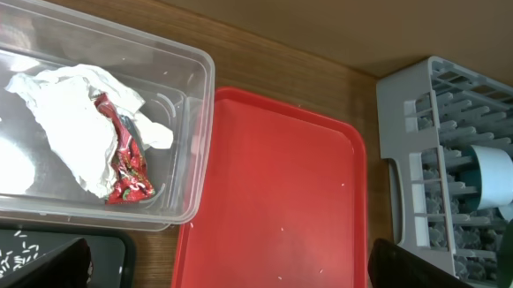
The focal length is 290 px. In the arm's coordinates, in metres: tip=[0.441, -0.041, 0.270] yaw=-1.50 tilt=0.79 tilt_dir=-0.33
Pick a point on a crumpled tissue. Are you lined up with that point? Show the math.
Crumpled tissue: at (74, 125)
Going straight down, the gripper lands at: (147, 234)
Error right in the picture ~ -0.087 m
Error up in the picture ~ 0.110 m
Picture right, in the arm's axes = (cos(yaw), sin(yaw)) = (cos(-1.50), sin(-1.50)) = (0.071, -0.997)
Picture up, in the arm's axes = (-sin(yaw), cos(yaw)) = (0.997, 0.071)
Move = error right * picture right + error up * picture up = -0.087 * (0.071, -0.997) + 0.110 * (0.997, 0.071) = (0.103, 0.095) m
New position = tip + move = (0.441, -0.041) + (0.103, 0.095) = (0.544, 0.054) m
Length of the move = sqrt(0.103**2 + 0.095**2) = 0.140 m
Lined up (within 0.02 m)? 0.140 >= 0.02, so no
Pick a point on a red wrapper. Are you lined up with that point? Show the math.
Red wrapper: at (127, 160)
Going straight down, the gripper lands at: (147, 234)
Error right in the picture ~ -0.031 m
Error up in the picture ~ 0.081 m
Picture right, in the arm's axes = (cos(yaw), sin(yaw)) = (cos(-1.50), sin(-1.50)) = (0.071, -0.997)
Picture up, in the arm's axes = (-sin(yaw), cos(yaw)) = (0.997, 0.071)
Move = error right * picture right + error up * picture up = -0.031 * (0.071, -0.997) + 0.081 * (0.997, 0.071) = (0.079, 0.037) m
New position = tip + move = (0.441, -0.041) + (0.079, 0.037) = (0.520, -0.004) m
Length of the move = sqrt(0.079**2 + 0.037**2) = 0.087 m
Lined up (within 0.02 m)? 0.087 >= 0.02, so no
